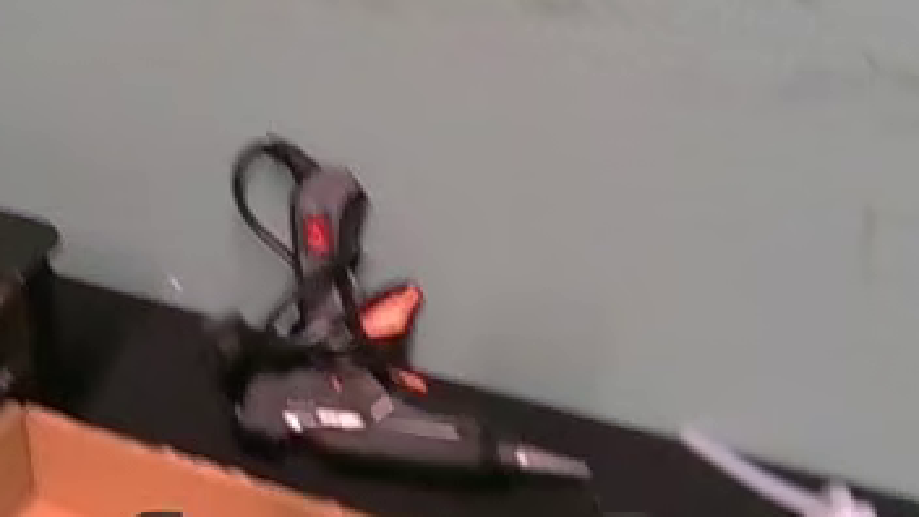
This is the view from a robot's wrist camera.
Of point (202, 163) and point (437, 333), point (202, 163) is higher.
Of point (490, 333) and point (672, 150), point (490, 333) is lower.
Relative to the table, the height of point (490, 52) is 14.3 cm.
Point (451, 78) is 13.1 cm above the table.
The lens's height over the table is 27.3 cm.
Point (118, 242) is 2.5 cm above the table.
